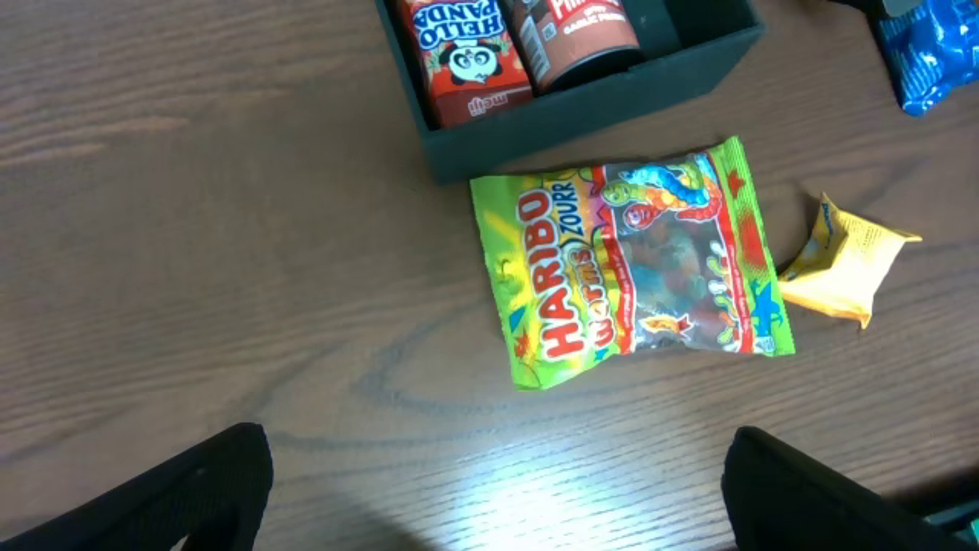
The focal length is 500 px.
> Is the red snack packet at (478, 81) left or right of the gripper, and by how much?
0.4 inches left
> Based on the wrist camera, what up or down move of the end effector aligns it with the red snack packet at (478, 81)?
1.8 inches up
> Is the gripper going to be short of the red snack packet at (478, 81) even after moving 6.1 inches in the direction it points?
yes
